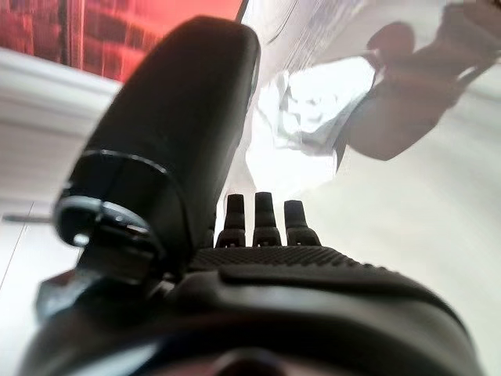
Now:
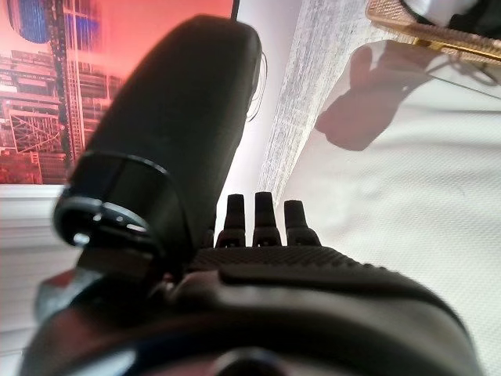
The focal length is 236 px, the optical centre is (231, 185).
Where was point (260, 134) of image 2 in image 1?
[275, 64]
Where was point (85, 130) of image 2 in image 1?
[86, 4]
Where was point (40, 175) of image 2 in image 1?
[31, 45]
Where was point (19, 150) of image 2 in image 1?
[12, 9]
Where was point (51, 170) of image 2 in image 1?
[43, 42]
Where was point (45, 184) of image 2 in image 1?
[36, 57]
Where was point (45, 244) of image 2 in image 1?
[31, 122]
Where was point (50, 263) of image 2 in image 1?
[36, 142]
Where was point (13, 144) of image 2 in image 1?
[6, 1]
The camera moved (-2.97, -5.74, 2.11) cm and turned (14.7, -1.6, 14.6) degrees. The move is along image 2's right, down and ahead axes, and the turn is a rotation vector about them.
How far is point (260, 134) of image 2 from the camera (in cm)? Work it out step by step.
Same point in image 1: (275, 64)
Lens distortion: small
Corrected for the turn = (275, 64) rotated by (-14.7, 1.6, -14.6) degrees = (256, 125)
Shift in y = 125 - 134 = -9 px, too small to triangulate
Depth ≈ 175.5 cm
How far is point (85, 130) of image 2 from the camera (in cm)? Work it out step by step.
Same point in image 1: (86, 4)
Lens distortion: small
Corrected for the turn = (86, 4) rotated by (-14.7, 1.6, -14.6) degrees = (84, 121)
Shift in y = 121 - 130 = -9 px, too small to triangulate
Depth ≈ 139.3 cm
